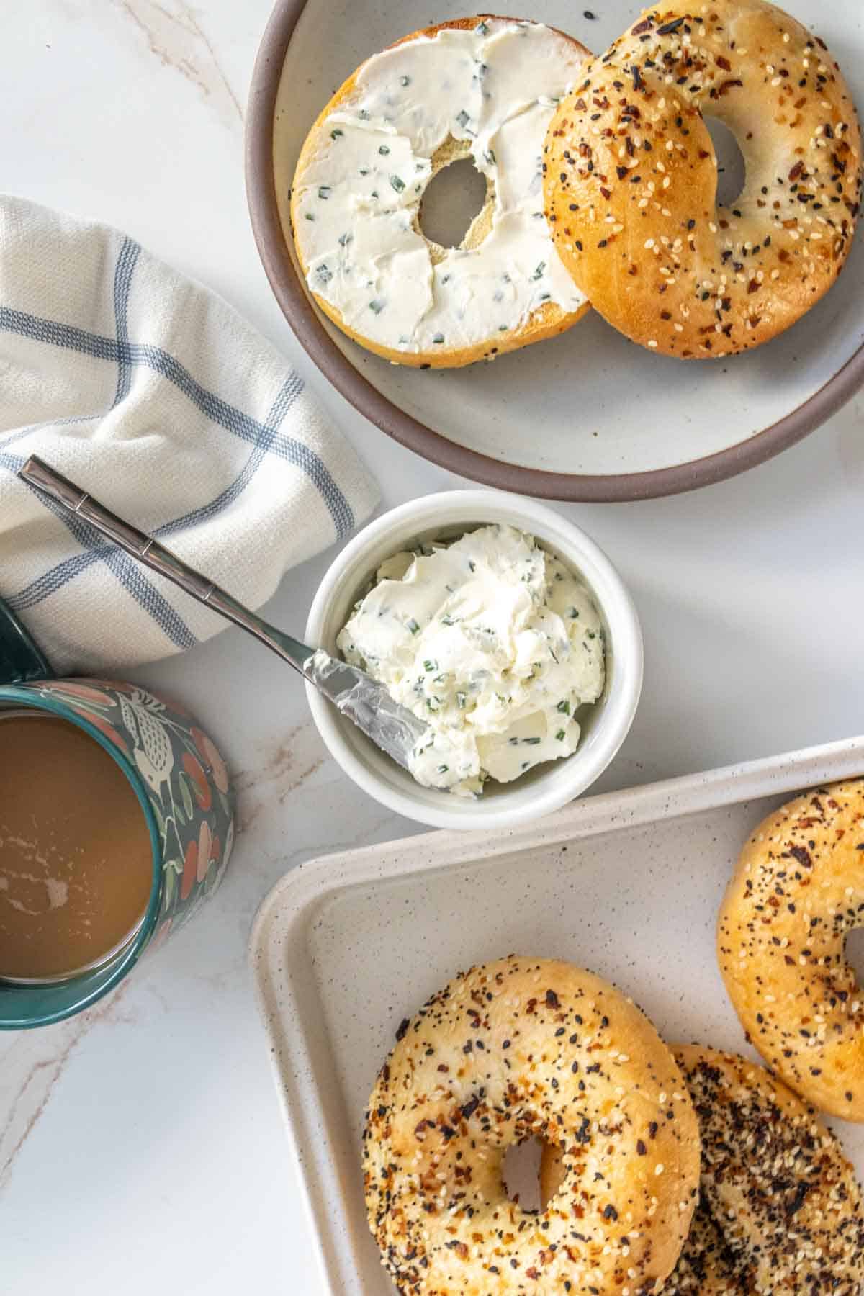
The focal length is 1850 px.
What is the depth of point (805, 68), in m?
0.519
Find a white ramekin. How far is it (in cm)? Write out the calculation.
Position in the image: (593, 721)
Edges: (425, 498), (534, 816)
Size in pixels = √((534 − 425)² + (816 − 498)²) = 336 px
True size ≈ 9.6 cm
Depth = focal length × true size / size in pixels = 1850 × 9.6 / 336 = 52.9 cm
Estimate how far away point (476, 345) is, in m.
0.534
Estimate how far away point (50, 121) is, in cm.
58.0
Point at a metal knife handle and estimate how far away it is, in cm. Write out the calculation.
Position in the image: (160, 561)
Edges: (24, 466), (306, 662)
Size in pixels = √((306 − 24)² + (662 − 466)²) = 343 px
True size ≈ 9.7 cm
Depth = focal length × true size / size in pixels = 1850 × 9.7 / 343 = 52.3 cm
